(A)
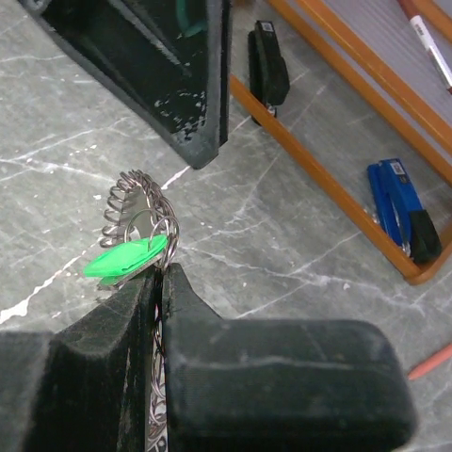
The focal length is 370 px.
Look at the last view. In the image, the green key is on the left.
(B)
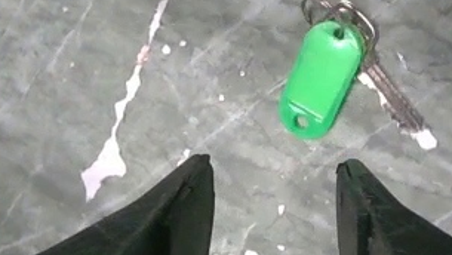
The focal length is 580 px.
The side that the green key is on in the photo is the right.
